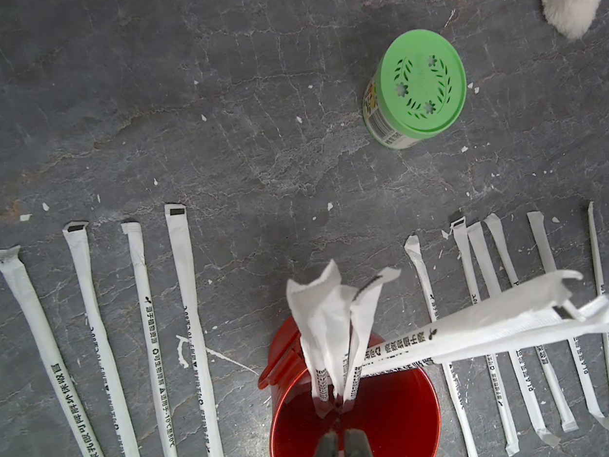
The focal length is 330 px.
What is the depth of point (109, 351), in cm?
23.8
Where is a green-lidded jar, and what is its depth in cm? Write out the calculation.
Location: (416, 90)
Endpoints: (376, 71), (458, 115)
Size in pixels = sqrt((458 - 376)**2 + (115 - 71)**2) = 93 px
Real size ~ 6.8 cm
Depth = focal length * real size / size in pixels = 330 * 6.8 / 93 = 24.1 cm
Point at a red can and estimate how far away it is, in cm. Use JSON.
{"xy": [396, 432], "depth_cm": 21.3}
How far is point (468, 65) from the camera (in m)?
0.299
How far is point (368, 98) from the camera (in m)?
0.259
